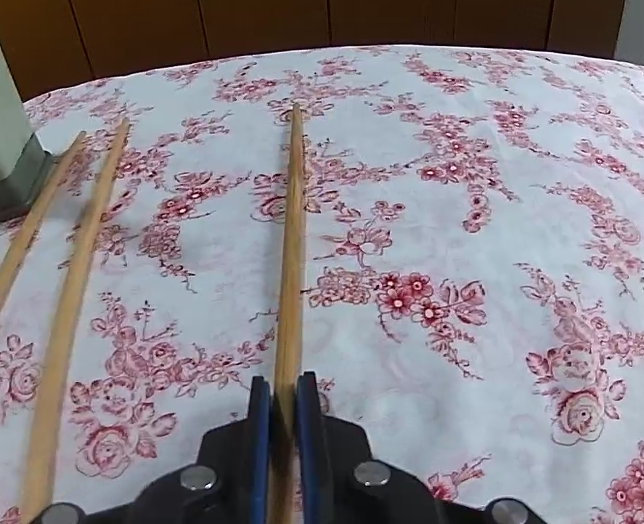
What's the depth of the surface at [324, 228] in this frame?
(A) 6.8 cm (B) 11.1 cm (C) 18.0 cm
C
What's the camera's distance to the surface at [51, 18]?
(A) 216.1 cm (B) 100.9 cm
B
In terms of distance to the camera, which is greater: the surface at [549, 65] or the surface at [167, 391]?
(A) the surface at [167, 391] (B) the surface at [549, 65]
B
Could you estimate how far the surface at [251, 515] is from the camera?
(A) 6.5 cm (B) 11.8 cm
A
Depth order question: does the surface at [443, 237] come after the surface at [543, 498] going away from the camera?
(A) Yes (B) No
A
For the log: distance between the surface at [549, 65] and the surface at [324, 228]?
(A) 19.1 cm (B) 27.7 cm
B
